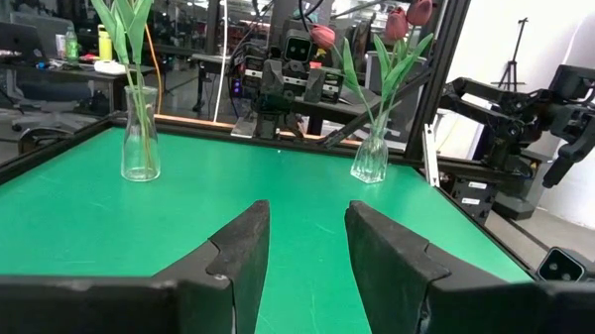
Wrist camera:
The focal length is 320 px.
Depth-wise, along the approach, the pink tulip at (395,32) lies in front of the fingers by 40.6 cm.
The sideways correction needed to align the end effector with the pink tulip at (395,32) is 15.6 cm right.
The gripper's vertical error to the pink tulip at (395,32), expressed in its own frame, is 7.0 cm up.
